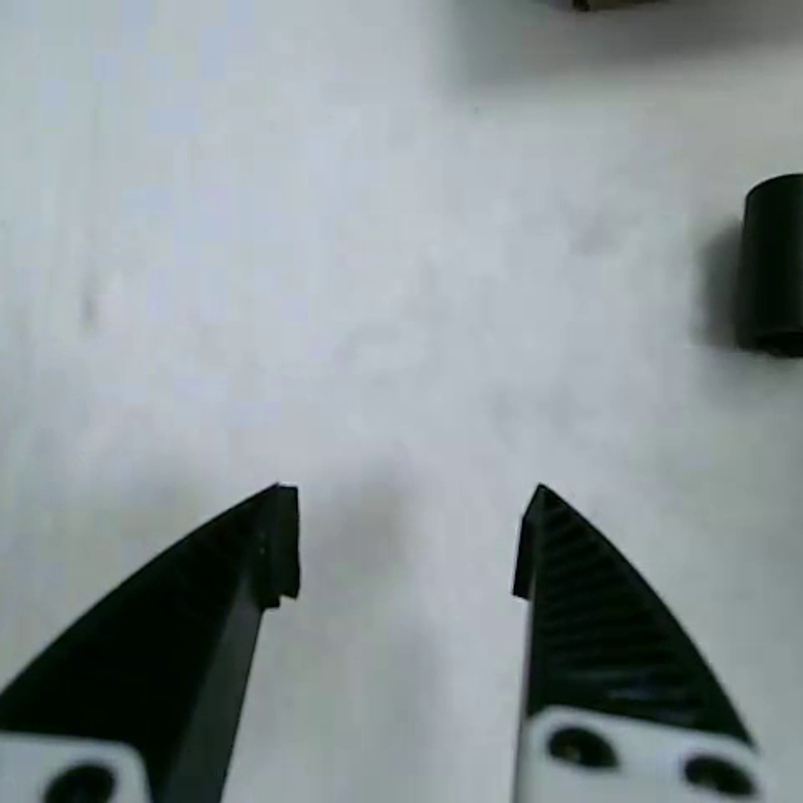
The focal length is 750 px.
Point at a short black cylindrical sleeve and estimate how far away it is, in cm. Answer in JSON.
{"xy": [790, 270], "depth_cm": 14.6}
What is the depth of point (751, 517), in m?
0.15
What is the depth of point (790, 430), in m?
0.15
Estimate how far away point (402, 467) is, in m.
0.16
